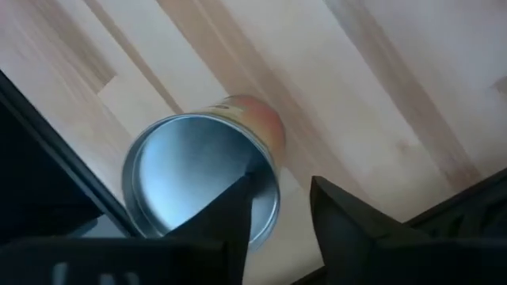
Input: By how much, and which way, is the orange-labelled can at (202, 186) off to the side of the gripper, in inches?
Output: Roughly 1.2 inches to the left for the orange-labelled can at (202, 186).
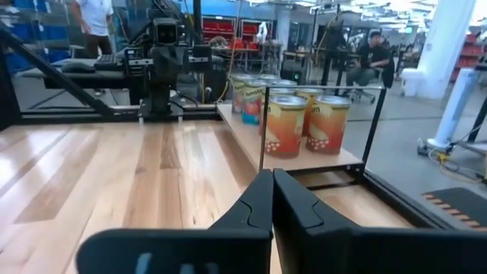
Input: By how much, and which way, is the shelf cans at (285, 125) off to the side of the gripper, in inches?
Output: Roughly 2.2 inches to the right for the shelf cans at (285, 125).
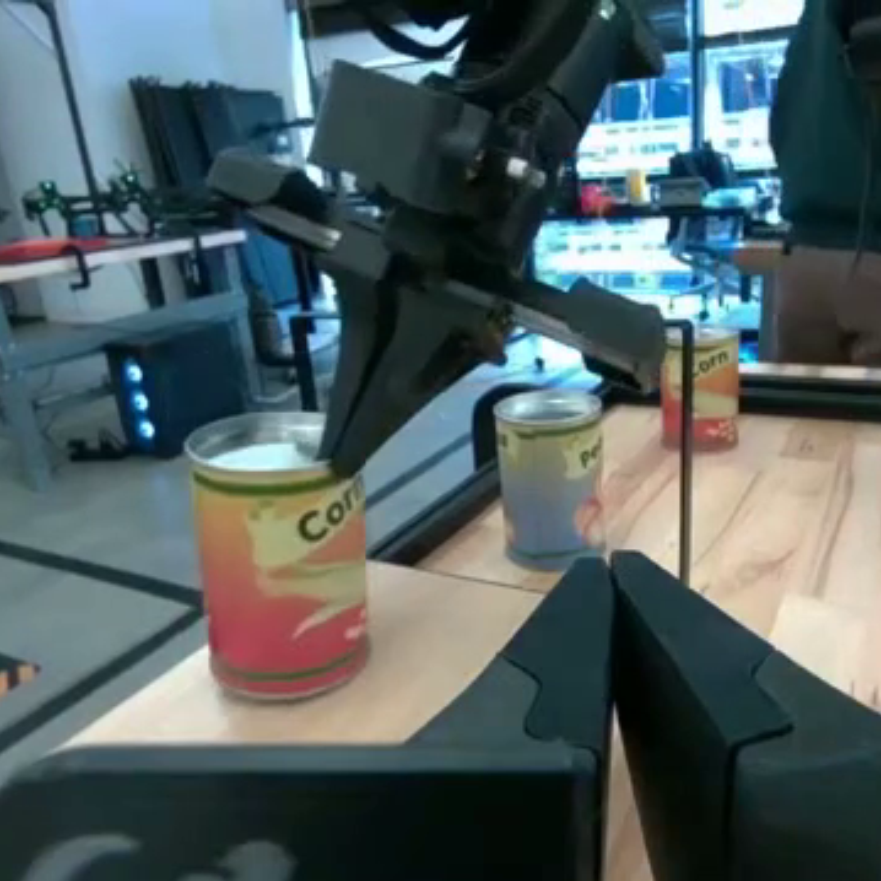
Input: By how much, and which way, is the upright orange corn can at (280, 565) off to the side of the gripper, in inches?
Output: Roughly 4.4 inches to the left for the upright orange corn can at (280, 565).
